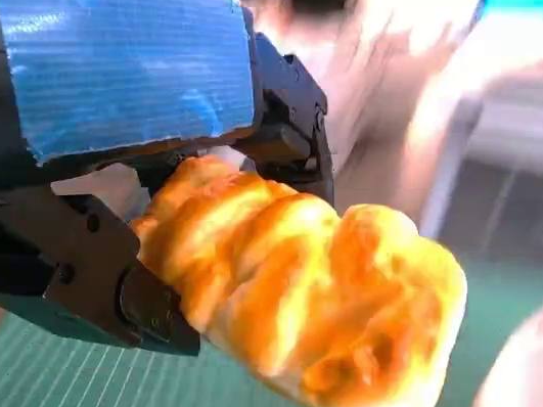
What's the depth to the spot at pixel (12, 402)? Estimated at 20.8 centimeters.
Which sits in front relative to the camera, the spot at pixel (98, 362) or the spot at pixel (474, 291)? The spot at pixel (98, 362) is closer to the camera.
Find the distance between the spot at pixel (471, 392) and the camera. Close to 23.8 centimeters.
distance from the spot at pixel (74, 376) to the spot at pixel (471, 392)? Somewhere around 22.8 centimeters.
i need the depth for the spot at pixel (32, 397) Maybe 21.1 centimeters.
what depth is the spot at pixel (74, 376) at The spot at pixel (74, 376) sits about 22.3 centimeters away.
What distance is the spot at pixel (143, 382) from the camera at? Approximately 22.5 centimeters.
